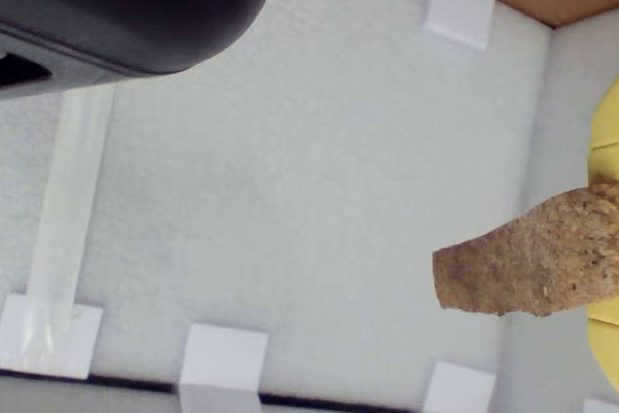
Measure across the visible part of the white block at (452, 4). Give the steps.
Real size ≈ 7.1 cm
Edge pixels: (426, 0), (492, 12)
Size in the image = sqrt((492 - 426)^2 + (12 - 0)^2) = 67 px
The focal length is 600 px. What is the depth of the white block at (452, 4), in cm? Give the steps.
Distance = focal length * real size / size in the image = 600 * 7.1 / 67 = 63.6 cm
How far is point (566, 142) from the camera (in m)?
0.633
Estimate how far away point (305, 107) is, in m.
0.558
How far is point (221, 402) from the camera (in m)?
0.541
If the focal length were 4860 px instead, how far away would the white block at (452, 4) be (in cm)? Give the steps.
Distance = focal length * real size / size in the image = 4860 * 7.1 / 67 = 515.0 cm
